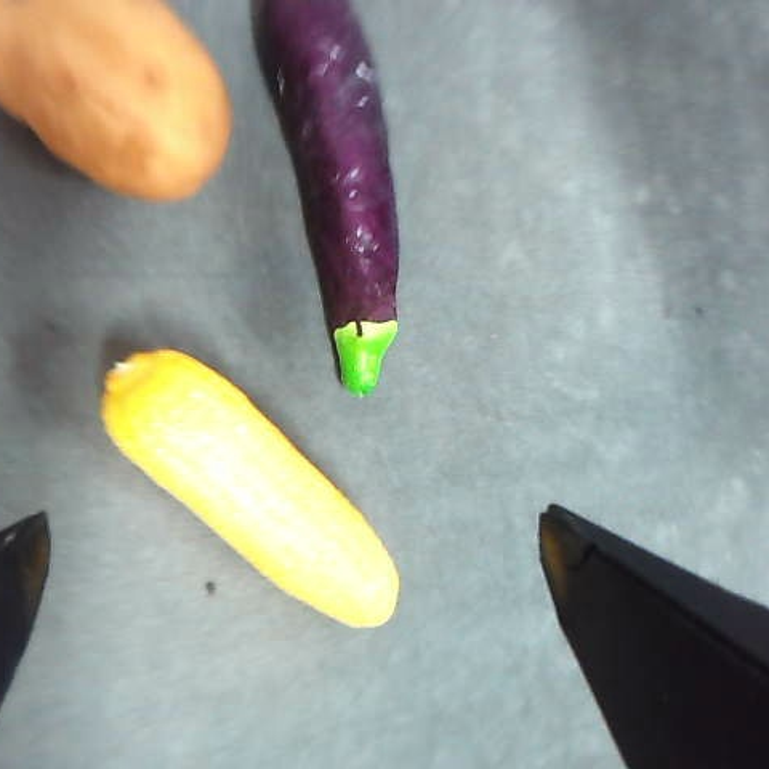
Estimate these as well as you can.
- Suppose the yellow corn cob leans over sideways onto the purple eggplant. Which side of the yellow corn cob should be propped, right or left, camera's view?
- Right
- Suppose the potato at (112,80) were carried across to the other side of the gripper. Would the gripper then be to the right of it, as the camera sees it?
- No
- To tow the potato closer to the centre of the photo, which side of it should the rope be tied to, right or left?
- Right
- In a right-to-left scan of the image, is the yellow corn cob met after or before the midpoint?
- After
